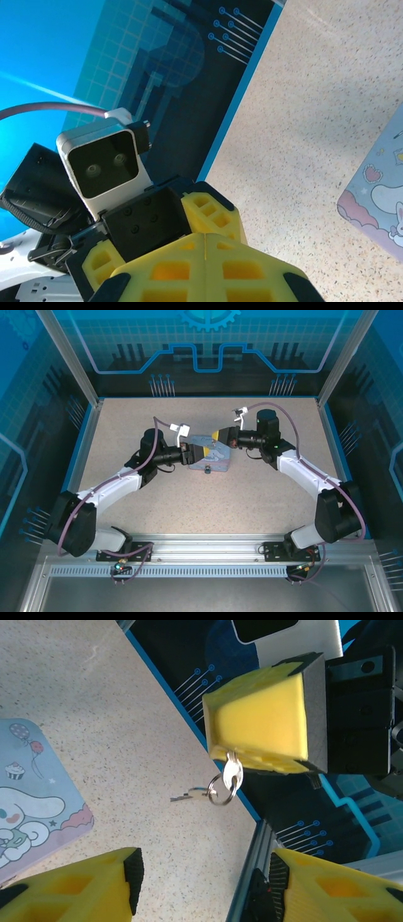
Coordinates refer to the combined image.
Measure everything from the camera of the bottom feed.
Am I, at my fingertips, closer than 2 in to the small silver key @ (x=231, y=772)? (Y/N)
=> Y
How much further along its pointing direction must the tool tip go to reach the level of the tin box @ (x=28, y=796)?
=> 10.4 cm
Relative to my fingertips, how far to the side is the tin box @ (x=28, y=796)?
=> 15.0 cm left
